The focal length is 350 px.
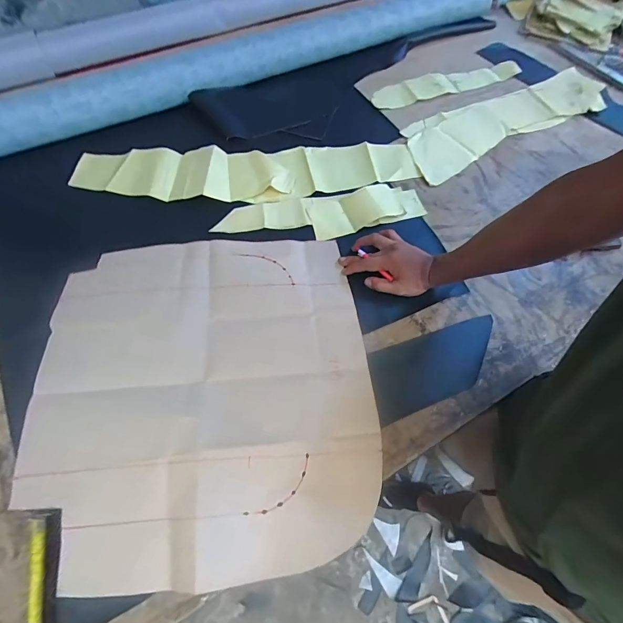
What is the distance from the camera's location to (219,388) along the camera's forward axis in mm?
521

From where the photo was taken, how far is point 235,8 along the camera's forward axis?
1025 millimetres

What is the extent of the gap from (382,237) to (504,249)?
0.226 meters

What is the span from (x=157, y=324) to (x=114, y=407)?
138 millimetres

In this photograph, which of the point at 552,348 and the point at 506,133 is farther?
the point at 506,133

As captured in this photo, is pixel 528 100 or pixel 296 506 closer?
pixel 296 506

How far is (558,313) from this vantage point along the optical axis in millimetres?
606

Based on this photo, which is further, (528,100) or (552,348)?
(528,100)

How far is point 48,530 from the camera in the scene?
0.434 m

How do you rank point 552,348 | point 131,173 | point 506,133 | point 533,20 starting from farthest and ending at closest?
1. point 533,20
2. point 506,133
3. point 131,173
4. point 552,348

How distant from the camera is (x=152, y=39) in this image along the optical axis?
103.1 centimetres

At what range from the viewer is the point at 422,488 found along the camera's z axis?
4.081ft

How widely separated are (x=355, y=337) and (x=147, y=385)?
326 millimetres

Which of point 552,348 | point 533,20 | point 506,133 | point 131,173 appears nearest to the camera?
point 552,348

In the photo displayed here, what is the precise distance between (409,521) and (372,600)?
25.8cm

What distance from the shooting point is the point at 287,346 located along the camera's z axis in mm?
559

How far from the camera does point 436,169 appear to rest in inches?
29.66

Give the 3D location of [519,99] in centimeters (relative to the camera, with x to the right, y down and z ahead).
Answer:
(51.9, -52.9, 87.4)

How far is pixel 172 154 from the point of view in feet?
2.478

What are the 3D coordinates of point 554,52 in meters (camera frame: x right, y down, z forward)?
(0.672, -0.715, 0.967)

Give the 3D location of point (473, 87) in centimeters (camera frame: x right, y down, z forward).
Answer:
(41.8, -57.7, 90.3)

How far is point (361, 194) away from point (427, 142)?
23.8cm

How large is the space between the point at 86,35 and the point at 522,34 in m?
1.233
